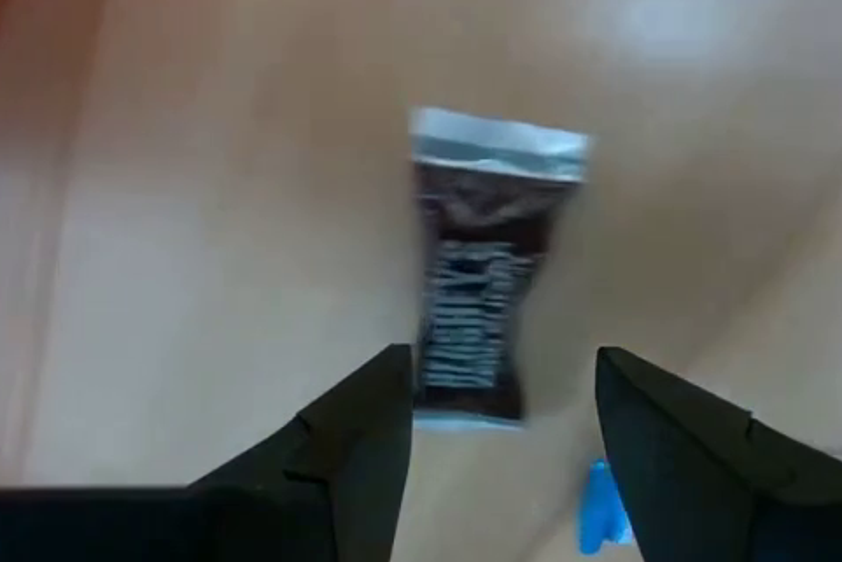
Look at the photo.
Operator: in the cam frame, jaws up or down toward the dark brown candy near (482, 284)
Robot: In the picture, up.
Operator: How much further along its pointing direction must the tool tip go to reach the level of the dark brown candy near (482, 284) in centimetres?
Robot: 0.5 centimeters in the pointing direction.
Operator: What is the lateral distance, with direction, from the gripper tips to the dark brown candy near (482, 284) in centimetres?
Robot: 0.5 centimeters to the left, roughly.
